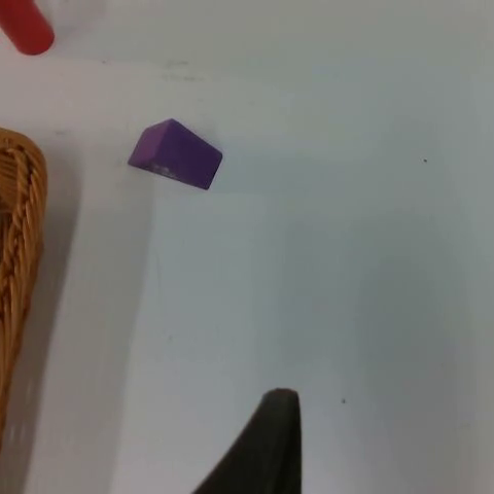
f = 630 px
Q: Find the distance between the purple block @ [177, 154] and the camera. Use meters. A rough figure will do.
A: The camera sees the purple block @ [177, 154] at a depth of 0.40 m.
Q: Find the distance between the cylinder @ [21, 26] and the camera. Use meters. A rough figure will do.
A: The camera sees the cylinder @ [21, 26] at a depth of 0.43 m.
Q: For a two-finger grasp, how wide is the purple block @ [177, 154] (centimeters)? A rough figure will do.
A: The true width of the purple block @ [177, 154] is 4 cm.
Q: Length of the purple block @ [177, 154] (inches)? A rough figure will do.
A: The estimated length of the purple block @ [177, 154] is 2 in.
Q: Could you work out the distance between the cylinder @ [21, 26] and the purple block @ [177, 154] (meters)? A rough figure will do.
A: A string stretched from the cylinder @ [21, 26] to the purple block @ [177, 154] would measure 0.15 m.
